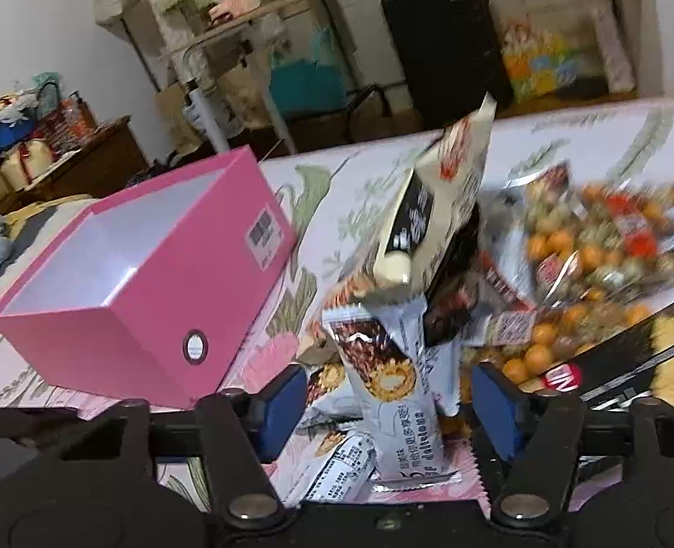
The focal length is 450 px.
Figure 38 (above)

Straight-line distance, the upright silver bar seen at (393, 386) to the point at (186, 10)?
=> Approximately 168.0 cm.
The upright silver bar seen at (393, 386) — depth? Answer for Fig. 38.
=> Approximately 19.3 cm.
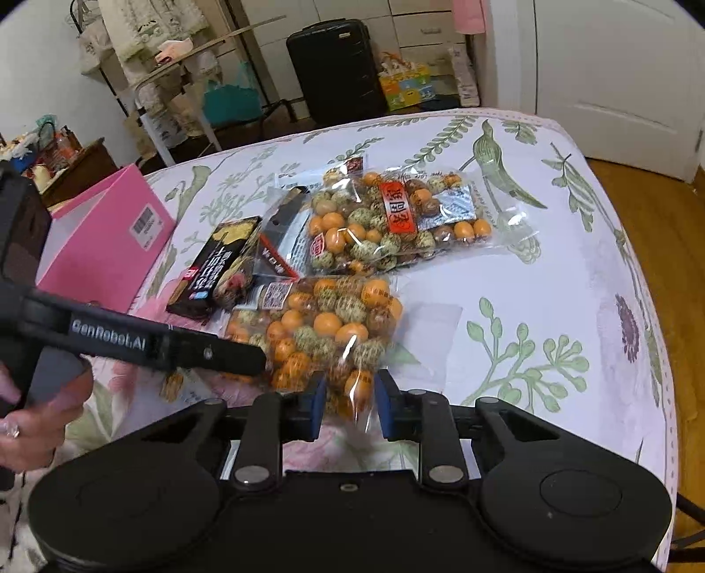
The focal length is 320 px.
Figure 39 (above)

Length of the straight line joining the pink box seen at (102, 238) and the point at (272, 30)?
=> Approximately 160.8 cm.
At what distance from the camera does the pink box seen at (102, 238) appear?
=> Approximately 27.2 cm.
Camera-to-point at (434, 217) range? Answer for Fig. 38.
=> Approximately 22.3 cm.
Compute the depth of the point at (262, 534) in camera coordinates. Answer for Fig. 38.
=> Approximately 5.4 cm.
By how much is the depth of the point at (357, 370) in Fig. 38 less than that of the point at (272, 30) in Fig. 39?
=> 99.6 cm.
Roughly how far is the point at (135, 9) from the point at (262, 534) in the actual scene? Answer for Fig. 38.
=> Approximately 225.7 cm.
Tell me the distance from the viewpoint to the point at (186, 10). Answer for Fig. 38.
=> Approximately 141.4 cm.
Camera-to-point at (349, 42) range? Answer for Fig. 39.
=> Approximately 110.0 cm.
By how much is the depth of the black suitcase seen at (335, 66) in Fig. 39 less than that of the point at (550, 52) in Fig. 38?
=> 23.0 cm.
